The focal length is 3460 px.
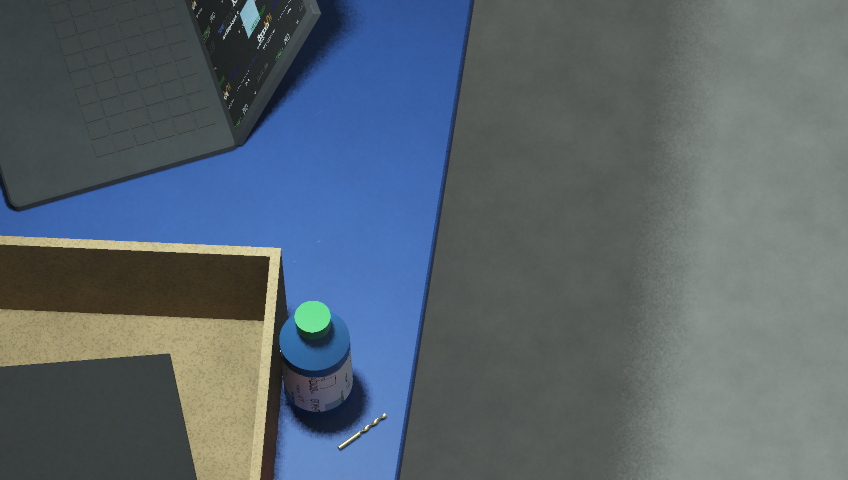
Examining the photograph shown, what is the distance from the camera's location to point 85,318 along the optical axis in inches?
119.70

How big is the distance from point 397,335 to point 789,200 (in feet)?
3.831

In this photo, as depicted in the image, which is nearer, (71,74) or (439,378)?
(71,74)

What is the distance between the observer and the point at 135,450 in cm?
289.9

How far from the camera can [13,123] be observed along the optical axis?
10.269 feet

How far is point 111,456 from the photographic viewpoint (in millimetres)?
2891

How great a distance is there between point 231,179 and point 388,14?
0.225 m

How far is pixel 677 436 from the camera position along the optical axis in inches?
155.36

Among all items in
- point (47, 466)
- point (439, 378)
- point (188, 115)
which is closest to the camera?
point (47, 466)

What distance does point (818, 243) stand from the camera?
406.8cm

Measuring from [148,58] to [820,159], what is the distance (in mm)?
1208

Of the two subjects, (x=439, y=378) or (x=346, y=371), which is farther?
(x=439, y=378)

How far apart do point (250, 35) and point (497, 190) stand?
3.495ft

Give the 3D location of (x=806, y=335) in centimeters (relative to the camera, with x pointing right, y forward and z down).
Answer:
(44.3, 400.8, 11.1)

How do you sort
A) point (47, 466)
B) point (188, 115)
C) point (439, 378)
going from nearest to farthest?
point (47, 466) < point (188, 115) < point (439, 378)

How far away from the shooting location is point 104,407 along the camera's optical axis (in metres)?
2.917

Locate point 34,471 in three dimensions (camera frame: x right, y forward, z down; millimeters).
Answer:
(-323, 2868, 192)

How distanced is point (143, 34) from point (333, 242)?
0.278 m

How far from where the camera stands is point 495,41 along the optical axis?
4.214 metres

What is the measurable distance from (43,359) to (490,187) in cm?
117.8

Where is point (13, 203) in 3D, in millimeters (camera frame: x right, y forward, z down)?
(-367, 3089, -33)

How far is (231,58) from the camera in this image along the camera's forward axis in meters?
3.114
